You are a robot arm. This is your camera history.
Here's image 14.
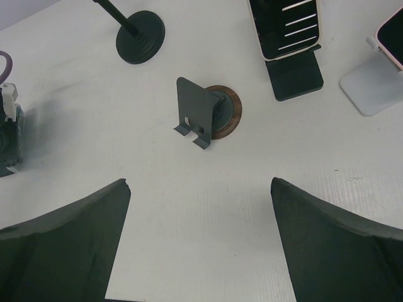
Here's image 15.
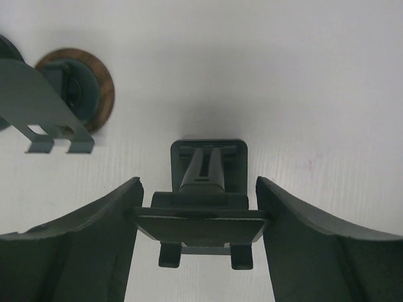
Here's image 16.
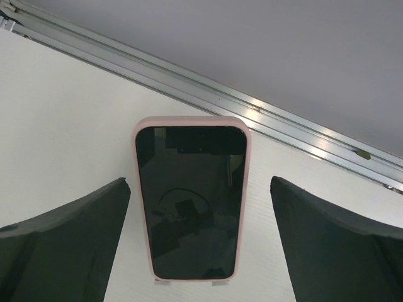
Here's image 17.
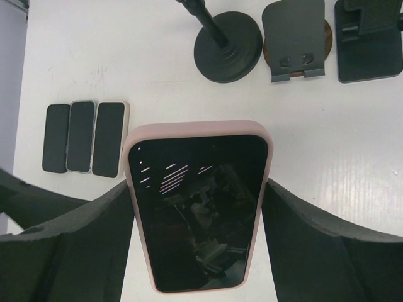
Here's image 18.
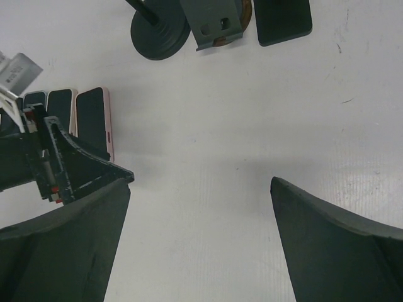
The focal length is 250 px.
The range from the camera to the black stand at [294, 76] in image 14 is 0.37 meters.
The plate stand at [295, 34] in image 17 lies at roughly 0.29 meters from the camera.
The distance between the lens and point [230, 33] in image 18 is 0.34 meters.
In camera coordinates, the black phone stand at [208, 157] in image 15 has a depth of 0.19 meters.
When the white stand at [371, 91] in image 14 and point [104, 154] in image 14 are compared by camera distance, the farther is point [104, 154] in image 14.
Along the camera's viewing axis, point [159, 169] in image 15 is 0.26 meters out.
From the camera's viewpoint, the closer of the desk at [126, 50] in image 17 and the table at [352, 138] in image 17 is the table.
